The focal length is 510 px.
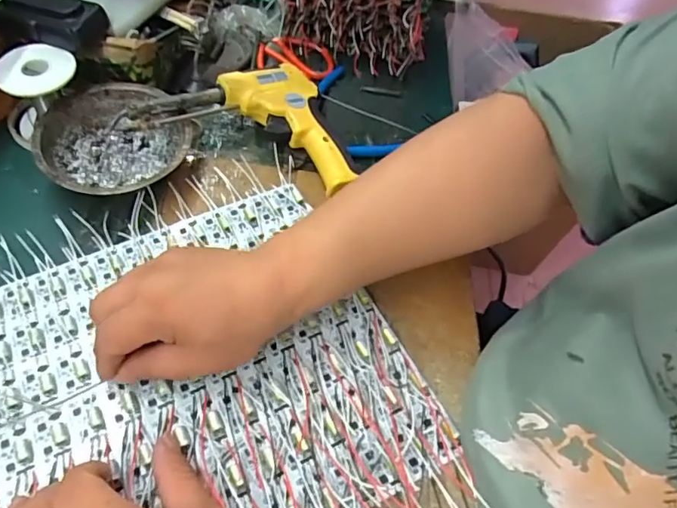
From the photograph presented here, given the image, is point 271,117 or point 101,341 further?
point 271,117

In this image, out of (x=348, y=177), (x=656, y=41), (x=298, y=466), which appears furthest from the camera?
(x=348, y=177)

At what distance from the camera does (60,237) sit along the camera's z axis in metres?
0.373

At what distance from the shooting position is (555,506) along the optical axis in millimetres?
269

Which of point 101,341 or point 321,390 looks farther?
point 321,390

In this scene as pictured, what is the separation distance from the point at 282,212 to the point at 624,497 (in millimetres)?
282

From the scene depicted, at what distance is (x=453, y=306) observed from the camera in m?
0.409

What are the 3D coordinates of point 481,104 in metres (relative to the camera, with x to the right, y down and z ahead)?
(0.094, -0.101, 0.353)

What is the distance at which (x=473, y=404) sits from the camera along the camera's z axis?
1.119ft

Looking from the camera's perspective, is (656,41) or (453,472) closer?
(656,41)

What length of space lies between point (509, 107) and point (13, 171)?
1.302 ft

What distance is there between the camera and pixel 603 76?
1.006ft

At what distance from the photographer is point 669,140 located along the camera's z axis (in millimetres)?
282

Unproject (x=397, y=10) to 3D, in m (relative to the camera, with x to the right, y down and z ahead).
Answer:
(0.055, -0.236, 0.492)

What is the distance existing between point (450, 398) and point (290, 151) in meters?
0.242

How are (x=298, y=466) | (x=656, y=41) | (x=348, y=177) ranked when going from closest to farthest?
(x=656, y=41), (x=298, y=466), (x=348, y=177)

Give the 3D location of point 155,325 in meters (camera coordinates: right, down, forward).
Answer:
(-0.105, 0.041, 0.281)

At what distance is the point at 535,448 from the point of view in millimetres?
298

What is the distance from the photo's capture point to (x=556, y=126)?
317 mm

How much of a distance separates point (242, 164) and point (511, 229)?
22.7 cm

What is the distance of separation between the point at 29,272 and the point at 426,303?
0.304 metres

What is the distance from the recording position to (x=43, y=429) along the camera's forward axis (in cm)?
30.5

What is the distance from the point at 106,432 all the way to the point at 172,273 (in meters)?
0.114
